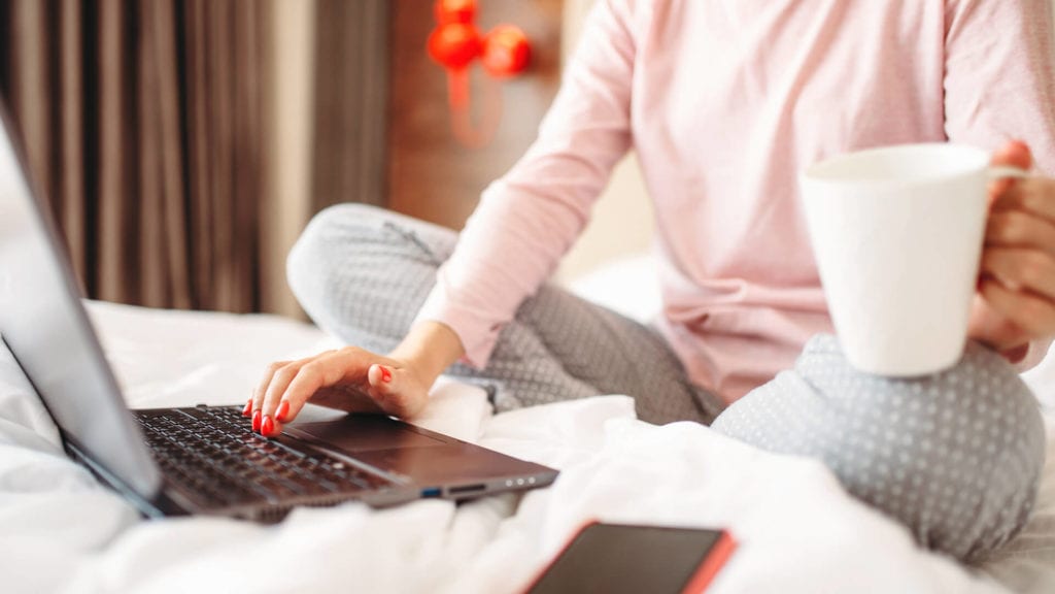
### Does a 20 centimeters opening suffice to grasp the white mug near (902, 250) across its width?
yes

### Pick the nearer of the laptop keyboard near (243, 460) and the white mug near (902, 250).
the white mug

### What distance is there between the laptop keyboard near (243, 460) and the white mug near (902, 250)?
43.7 centimeters

